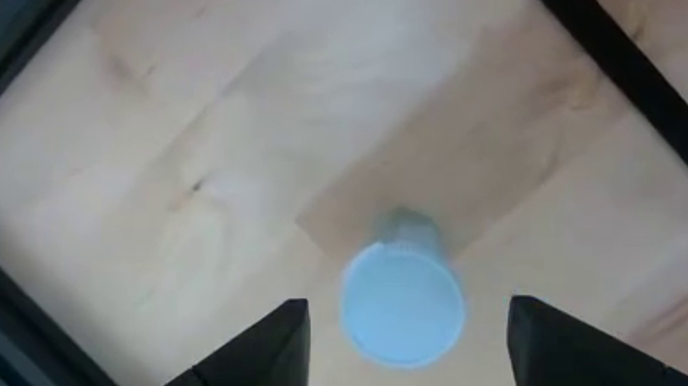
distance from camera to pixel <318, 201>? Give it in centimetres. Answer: 17.7 centimetres
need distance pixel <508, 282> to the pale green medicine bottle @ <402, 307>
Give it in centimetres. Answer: 6.9 centimetres
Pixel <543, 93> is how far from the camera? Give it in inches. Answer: 6.5 inches
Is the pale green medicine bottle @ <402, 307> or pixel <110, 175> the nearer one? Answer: the pale green medicine bottle @ <402, 307>
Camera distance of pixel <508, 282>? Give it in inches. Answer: 6.8 inches
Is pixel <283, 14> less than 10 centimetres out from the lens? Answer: nope
